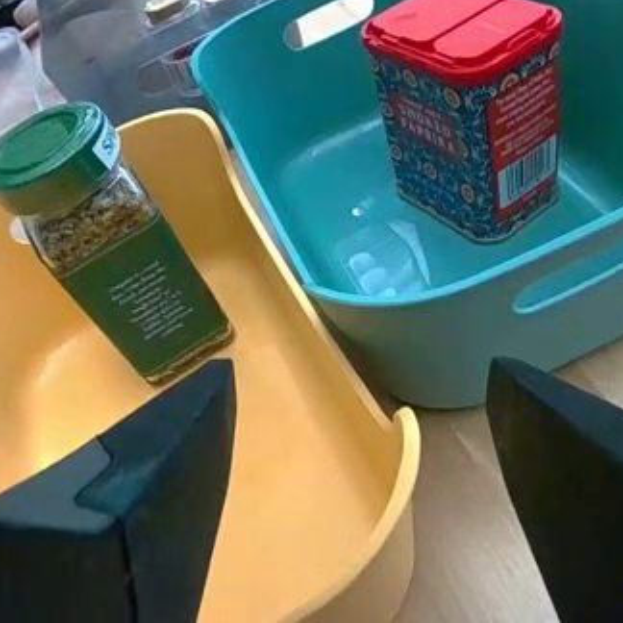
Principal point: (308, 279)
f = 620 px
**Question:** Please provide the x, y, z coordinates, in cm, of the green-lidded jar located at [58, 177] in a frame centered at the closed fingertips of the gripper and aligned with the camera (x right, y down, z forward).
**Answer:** (-8.6, -5.0, 8.1)

